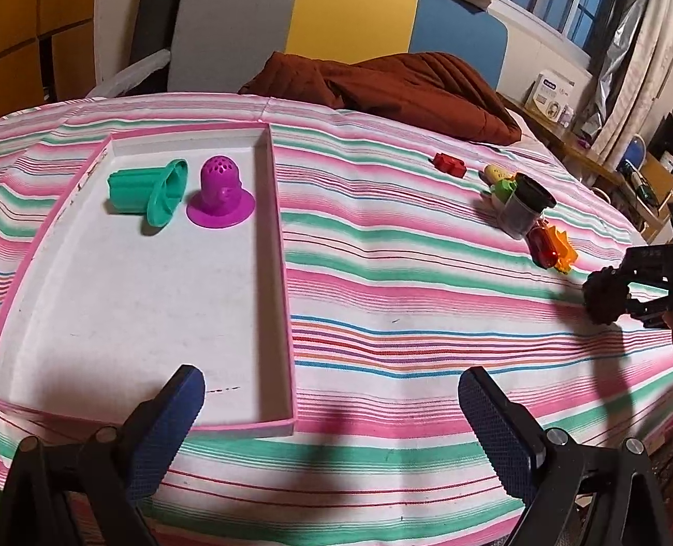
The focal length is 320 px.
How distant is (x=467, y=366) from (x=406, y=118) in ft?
1.395

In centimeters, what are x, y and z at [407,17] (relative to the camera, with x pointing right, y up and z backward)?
(22.7, 80.7, -74.6)

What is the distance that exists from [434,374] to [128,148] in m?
0.367

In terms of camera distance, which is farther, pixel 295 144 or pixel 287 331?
pixel 295 144

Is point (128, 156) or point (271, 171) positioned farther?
point (128, 156)

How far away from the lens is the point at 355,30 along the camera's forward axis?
30.12 inches

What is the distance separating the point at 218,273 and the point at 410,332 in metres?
0.135

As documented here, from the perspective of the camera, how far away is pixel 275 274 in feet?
0.638

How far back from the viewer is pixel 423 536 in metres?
0.121

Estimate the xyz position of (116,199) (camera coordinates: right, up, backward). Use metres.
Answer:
(-0.175, 0.060, -0.205)

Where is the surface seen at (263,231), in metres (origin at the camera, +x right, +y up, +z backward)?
(-0.055, 0.031, -0.232)

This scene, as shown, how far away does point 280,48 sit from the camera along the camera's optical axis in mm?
781

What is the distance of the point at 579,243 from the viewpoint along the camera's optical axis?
0.385 m

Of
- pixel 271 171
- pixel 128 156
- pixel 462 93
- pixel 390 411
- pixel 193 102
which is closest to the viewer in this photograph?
pixel 390 411

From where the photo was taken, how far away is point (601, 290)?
25.3cm

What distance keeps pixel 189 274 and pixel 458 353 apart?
0.619 ft

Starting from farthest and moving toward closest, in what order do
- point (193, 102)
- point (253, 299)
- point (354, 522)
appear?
point (193, 102) > point (253, 299) > point (354, 522)

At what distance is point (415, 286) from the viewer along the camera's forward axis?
0.772 feet

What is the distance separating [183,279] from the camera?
0.634 ft

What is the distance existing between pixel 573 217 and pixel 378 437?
0.534m

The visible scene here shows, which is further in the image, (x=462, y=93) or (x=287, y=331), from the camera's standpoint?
(x=462, y=93)

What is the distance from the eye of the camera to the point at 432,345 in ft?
0.662

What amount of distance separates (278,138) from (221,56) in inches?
28.58
